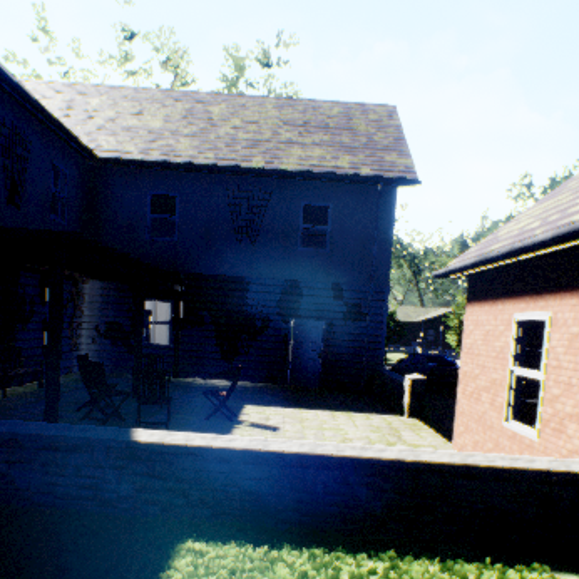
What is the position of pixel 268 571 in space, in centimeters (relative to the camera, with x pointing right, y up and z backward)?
(-17, -231, -411)

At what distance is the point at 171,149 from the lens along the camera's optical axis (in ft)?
61.2

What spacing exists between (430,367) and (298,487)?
18.8m

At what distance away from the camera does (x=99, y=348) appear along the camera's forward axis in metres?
17.7

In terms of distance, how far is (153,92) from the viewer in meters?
23.2

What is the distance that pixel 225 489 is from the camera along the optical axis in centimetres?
520

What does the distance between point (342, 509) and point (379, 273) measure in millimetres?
13292

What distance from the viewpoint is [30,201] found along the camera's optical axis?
13.9 meters

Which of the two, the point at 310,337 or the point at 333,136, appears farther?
the point at 333,136

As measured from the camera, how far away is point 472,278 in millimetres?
9394

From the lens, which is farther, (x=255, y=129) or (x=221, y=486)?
(x=255, y=129)

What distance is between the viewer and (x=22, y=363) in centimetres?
1319

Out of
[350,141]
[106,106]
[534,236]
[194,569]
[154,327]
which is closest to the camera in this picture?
[194,569]

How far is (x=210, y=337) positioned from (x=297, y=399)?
4593 mm

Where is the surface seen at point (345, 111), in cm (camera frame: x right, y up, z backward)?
(223, 699, -2274)

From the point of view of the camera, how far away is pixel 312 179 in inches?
711

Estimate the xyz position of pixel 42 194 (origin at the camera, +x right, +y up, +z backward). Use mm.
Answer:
(-6558, 2419, -14583)

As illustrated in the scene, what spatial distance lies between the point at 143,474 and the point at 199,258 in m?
13.1

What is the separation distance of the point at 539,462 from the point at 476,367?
3.50m

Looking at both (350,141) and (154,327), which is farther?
(154,327)

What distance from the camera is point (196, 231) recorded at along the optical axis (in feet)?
59.1

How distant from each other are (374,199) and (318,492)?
14.1 m

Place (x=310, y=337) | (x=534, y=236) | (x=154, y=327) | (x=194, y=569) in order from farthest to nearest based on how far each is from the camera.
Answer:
1. (x=154, y=327)
2. (x=310, y=337)
3. (x=534, y=236)
4. (x=194, y=569)
